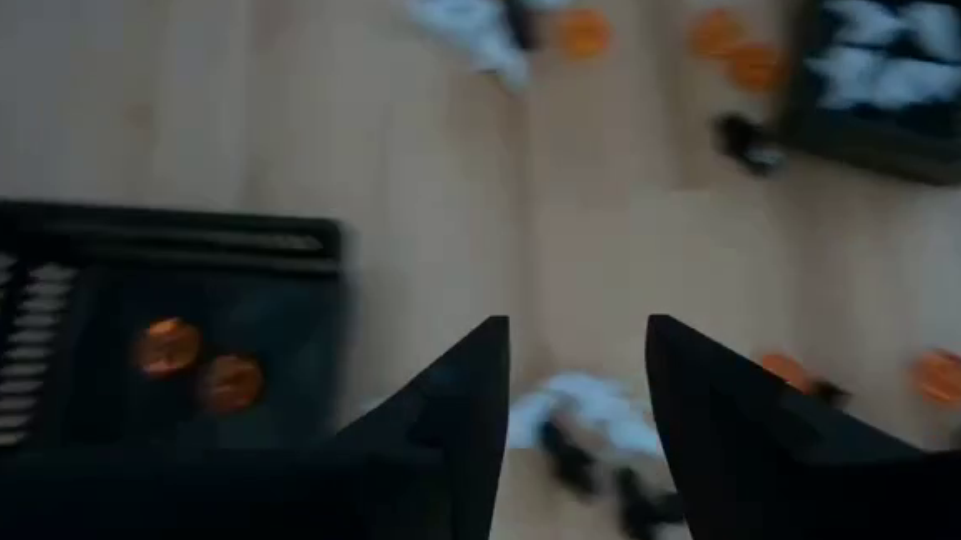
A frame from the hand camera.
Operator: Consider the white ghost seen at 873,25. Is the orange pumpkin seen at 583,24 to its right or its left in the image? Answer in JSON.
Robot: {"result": "left"}
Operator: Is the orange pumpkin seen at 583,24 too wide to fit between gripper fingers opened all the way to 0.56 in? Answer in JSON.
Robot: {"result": true}
